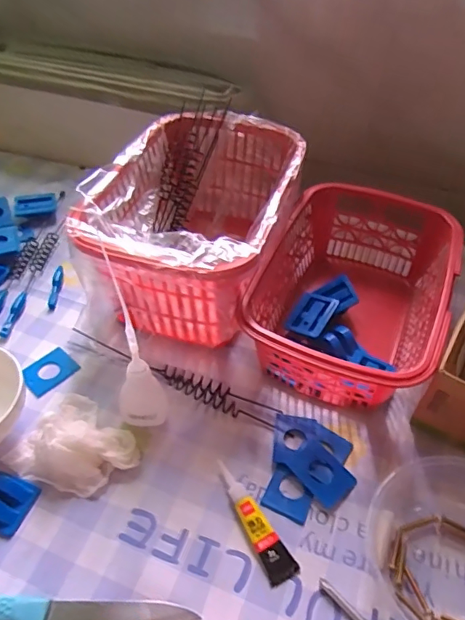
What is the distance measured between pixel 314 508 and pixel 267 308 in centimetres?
16.3

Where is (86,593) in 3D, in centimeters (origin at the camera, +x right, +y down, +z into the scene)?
(-8.9, 17.4, 30.2)

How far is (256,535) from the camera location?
319 mm

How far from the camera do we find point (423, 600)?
29.7cm

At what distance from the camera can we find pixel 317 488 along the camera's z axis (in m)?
0.349

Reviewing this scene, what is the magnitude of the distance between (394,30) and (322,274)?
1.771ft

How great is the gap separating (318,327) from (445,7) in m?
0.679

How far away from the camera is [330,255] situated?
1.691 ft

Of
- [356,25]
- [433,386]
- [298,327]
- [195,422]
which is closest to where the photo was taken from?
[433,386]

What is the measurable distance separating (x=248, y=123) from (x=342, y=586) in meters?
0.401

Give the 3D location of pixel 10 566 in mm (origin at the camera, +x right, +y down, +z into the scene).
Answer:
(-140, 162, 311)

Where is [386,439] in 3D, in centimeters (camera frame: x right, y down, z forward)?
(11.7, 9.9, 37.6)

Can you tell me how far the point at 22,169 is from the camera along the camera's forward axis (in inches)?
24.19

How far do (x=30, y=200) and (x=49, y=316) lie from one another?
178 mm

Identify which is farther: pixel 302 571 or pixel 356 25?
pixel 356 25

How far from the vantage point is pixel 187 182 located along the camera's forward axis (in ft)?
1.591

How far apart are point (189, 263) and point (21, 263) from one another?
0.801ft

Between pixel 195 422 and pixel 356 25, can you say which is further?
pixel 356 25

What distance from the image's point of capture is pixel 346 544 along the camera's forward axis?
12.76 inches

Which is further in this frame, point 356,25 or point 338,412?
point 356,25

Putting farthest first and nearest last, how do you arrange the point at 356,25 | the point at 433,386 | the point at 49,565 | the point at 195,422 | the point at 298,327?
1. the point at 356,25
2. the point at 298,327
3. the point at 195,422
4. the point at 433,386
5. the point at 49,565

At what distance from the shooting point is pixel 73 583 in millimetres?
306

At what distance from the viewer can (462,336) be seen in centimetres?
36.3
